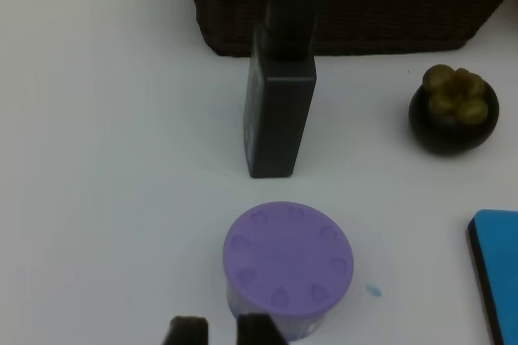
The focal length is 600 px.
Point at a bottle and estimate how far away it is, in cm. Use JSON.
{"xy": [280, 106], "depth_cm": 38.4}
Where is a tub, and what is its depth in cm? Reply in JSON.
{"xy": [289, 260], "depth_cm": 34.9}
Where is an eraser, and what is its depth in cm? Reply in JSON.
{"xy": [496, 281], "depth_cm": 39.0}
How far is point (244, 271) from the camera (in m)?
0.346
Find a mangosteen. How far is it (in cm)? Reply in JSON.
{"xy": [453, 110], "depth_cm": 42.8}
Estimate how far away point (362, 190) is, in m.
0.446
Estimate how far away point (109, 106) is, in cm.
48.8
